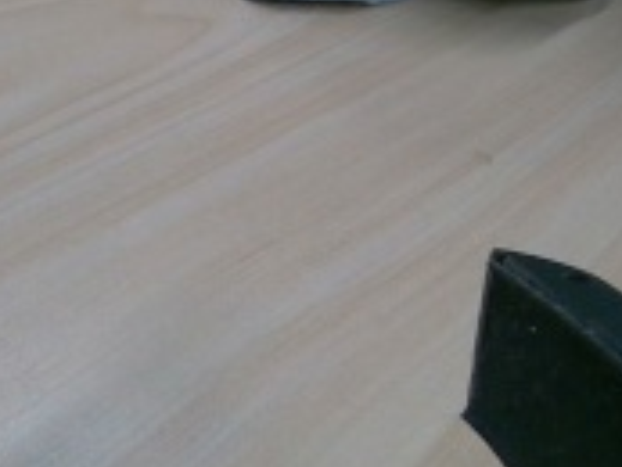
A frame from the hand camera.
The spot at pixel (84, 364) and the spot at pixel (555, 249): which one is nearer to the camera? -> The spot at pixel (84, 364).
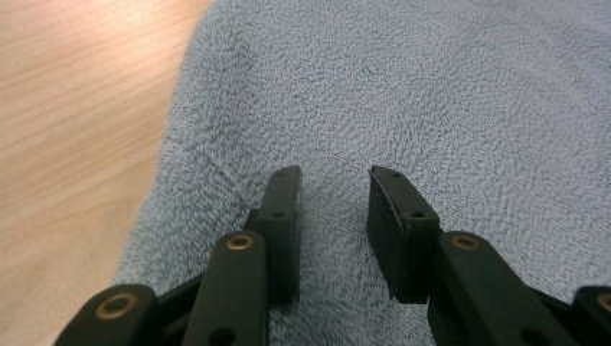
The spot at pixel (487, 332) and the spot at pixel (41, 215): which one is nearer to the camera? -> The spot at pixel (487, 332).
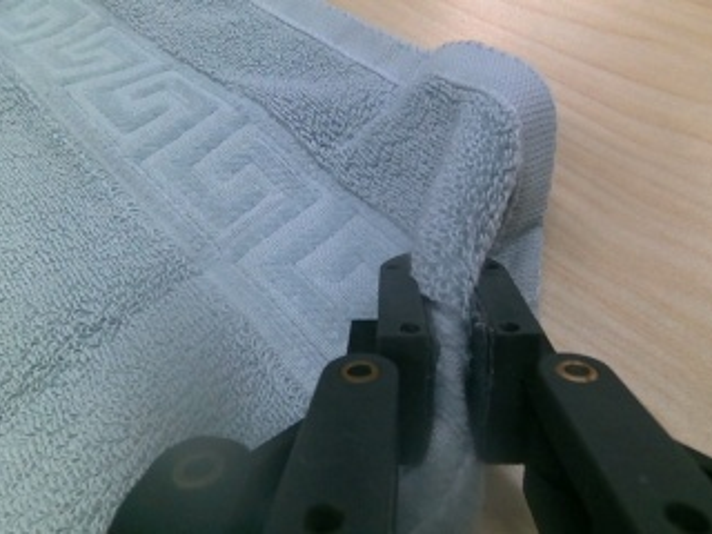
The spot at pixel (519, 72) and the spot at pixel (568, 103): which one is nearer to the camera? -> The spot at pixel (519, 72).
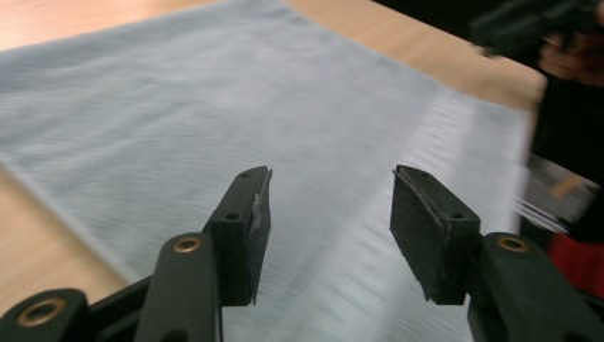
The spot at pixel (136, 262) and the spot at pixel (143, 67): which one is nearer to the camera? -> The spot at pixel (136, 262).
